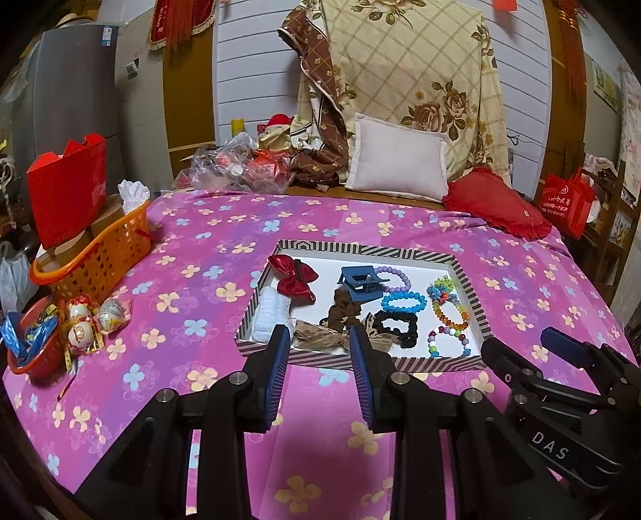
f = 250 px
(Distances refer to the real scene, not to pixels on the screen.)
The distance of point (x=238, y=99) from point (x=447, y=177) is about 41.0 inches.
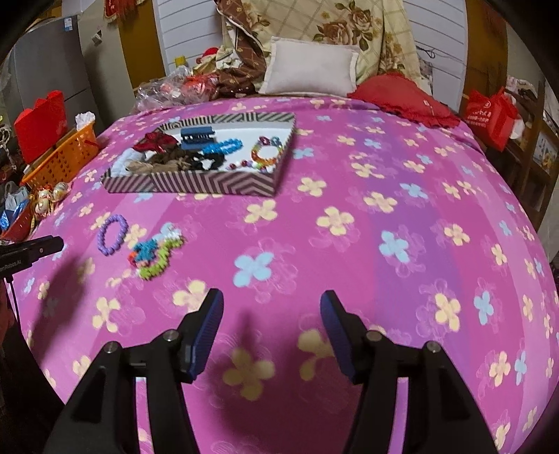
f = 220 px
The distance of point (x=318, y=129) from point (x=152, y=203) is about 13.4 inches.
